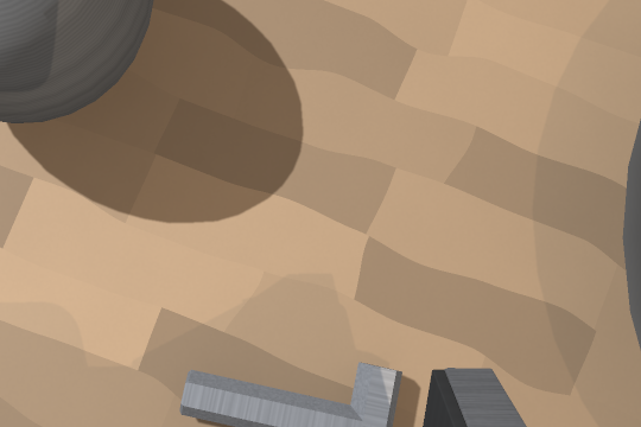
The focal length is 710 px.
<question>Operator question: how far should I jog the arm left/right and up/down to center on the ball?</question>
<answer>2.9 centimetres to the left / 6.3 centimetres up</answer>
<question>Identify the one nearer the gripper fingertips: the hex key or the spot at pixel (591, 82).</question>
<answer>the hex key</answer>
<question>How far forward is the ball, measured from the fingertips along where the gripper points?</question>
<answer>2.8 centimetres</answer>
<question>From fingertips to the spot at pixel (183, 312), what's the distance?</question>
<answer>4.3 centimetres</answer>
